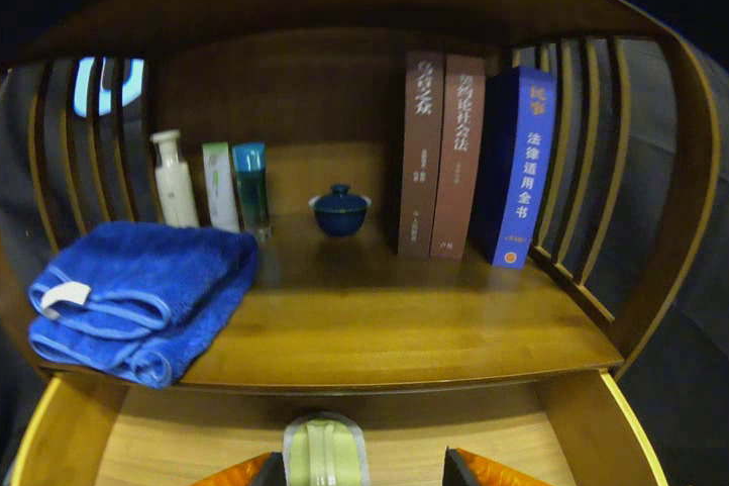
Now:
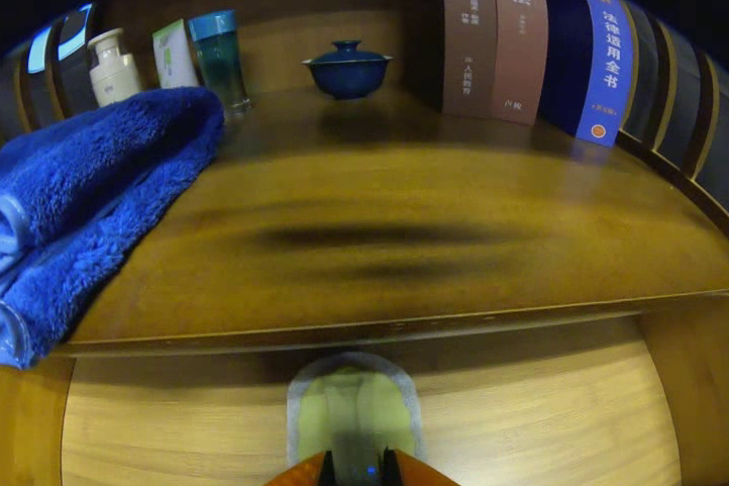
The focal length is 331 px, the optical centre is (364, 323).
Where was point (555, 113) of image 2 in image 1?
[480, 244]
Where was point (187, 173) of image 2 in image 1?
[239, 295]
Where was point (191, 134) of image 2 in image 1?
[240, 267]
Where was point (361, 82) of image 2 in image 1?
[347, 225]
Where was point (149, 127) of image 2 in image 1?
[223, 267]
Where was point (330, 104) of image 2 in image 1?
[325, 239]
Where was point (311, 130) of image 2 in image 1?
[312, 260]
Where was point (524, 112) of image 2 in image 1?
[454, 250]
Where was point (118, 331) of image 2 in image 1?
[211, 379]
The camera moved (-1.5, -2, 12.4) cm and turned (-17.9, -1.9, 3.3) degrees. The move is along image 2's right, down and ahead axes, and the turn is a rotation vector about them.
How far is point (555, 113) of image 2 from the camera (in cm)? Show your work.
Same point in image 1: (480, 244)
Lens distortion: too large to triangulate
Estimated depth ≈ 18.3 cm
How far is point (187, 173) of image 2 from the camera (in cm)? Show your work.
Same point in image 1: (239, 295)
Lens distortion: too large to triangulate
Estimated depth ≈ 13.1 cm
